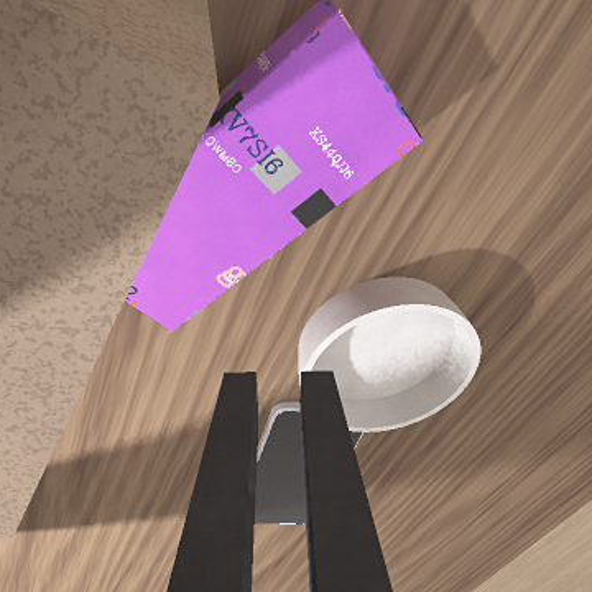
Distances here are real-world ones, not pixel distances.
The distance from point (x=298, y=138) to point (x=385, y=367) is 18.0 cm.
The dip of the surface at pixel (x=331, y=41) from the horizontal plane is 0 degrees.
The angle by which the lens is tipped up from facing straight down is 40 degrees.
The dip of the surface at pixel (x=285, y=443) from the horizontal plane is 0 degrees.
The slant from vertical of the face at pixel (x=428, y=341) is 90 degrees.
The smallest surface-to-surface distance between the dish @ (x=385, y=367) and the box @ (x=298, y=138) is 6.1 cm.
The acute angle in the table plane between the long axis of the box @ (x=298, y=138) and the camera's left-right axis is 38 degrees.
